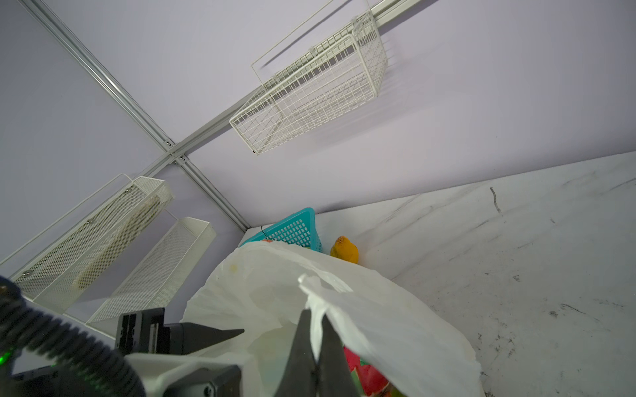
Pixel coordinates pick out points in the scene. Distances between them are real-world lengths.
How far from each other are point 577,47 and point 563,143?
16.4cm

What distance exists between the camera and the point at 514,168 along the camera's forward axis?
0.48 meters

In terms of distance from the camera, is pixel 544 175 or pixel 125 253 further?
pixel 125 253

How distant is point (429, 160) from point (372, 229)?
8.15 inches

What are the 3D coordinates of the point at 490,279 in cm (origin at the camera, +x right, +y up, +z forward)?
(28.8, -13.3, 36.3)

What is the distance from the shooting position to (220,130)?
682 millimetres

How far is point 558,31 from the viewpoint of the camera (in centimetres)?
33.6

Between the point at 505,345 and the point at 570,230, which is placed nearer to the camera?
the point at 505,345

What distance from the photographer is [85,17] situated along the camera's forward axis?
1.862 ft

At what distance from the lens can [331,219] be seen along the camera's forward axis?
2.261 ft

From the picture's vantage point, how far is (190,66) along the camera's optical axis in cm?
56.1

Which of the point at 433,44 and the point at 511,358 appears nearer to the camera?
the point at 511,358

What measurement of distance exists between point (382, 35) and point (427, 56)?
3.48 inches

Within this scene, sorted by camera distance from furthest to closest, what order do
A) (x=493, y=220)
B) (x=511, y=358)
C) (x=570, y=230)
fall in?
(x=493, y=220) → (x=570, y=230) → (x=511, y=358)

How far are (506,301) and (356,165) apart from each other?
393mm

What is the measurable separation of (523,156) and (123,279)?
102.2 cm

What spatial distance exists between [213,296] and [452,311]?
36.3 cm

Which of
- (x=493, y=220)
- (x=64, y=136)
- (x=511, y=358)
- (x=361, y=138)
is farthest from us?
(x=64, y=136)

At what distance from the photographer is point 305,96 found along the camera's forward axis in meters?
0.51

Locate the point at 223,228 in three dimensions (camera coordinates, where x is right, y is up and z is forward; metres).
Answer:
(-0.368, -0.139, 0.909)

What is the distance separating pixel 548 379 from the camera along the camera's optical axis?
26.4 cm

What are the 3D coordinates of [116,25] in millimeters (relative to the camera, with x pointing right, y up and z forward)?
(-494, 389, 556)

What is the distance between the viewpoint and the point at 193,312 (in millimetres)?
217
